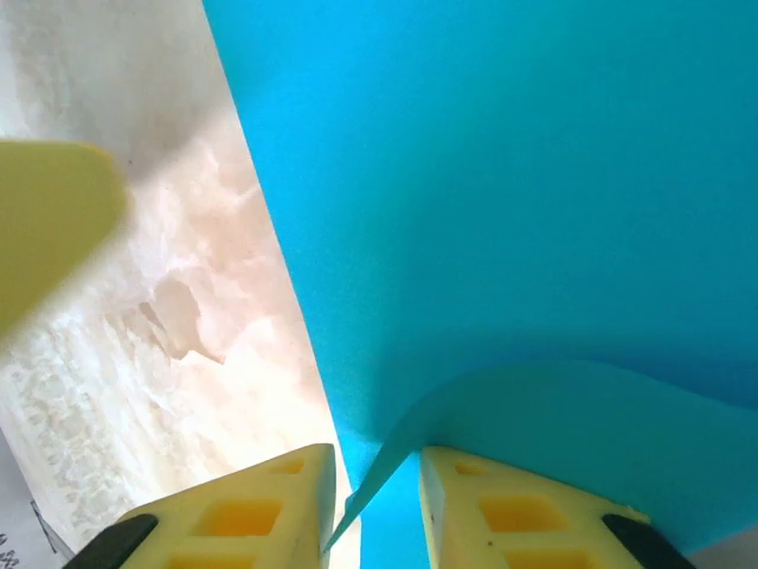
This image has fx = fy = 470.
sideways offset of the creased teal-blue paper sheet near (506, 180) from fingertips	1.6 centimeters to the right
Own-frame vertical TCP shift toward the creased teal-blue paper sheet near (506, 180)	Up
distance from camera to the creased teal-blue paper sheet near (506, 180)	6.2 centimeters
